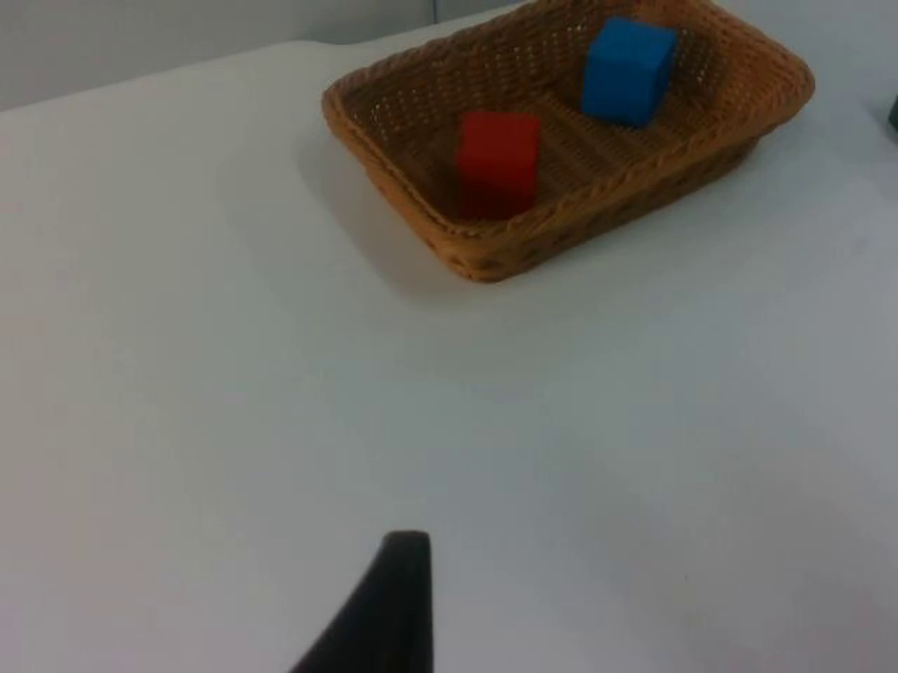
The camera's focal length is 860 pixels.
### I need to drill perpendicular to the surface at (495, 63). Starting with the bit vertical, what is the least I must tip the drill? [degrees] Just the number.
73

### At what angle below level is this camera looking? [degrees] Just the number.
49

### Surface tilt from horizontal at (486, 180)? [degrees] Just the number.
89

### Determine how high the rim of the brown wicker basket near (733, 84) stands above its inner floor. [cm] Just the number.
5.4

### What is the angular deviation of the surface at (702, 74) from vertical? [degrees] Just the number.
17

